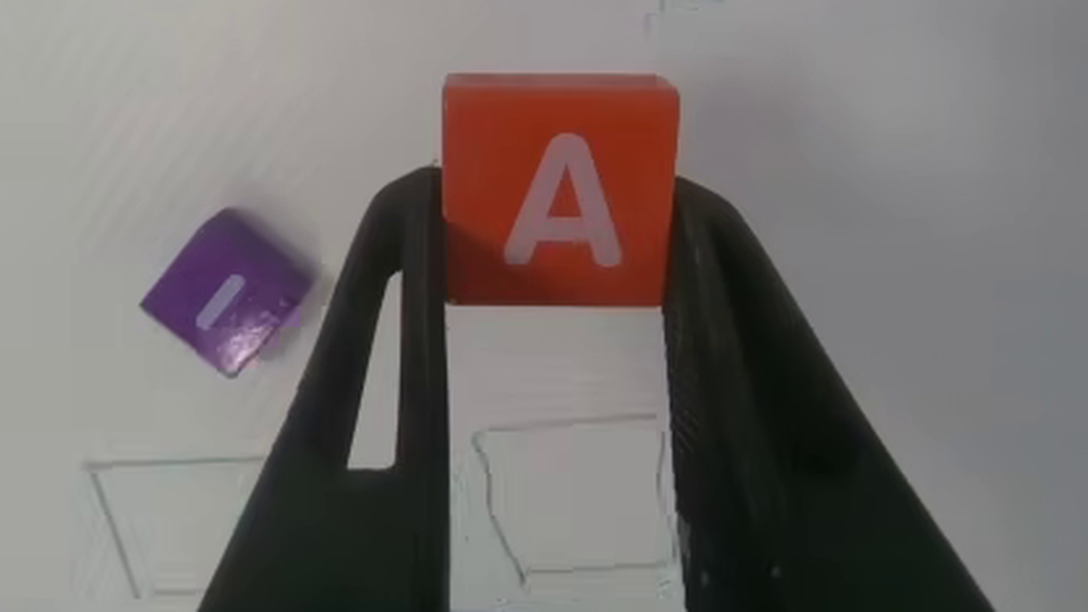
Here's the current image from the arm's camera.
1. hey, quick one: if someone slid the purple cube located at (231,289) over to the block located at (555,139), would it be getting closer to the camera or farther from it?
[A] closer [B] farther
A
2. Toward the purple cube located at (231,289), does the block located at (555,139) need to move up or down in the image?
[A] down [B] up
A
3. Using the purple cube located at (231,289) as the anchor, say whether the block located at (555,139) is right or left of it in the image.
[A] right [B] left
A
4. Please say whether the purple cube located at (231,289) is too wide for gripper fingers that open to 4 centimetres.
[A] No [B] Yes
A
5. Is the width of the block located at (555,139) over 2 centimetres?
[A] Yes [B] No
A
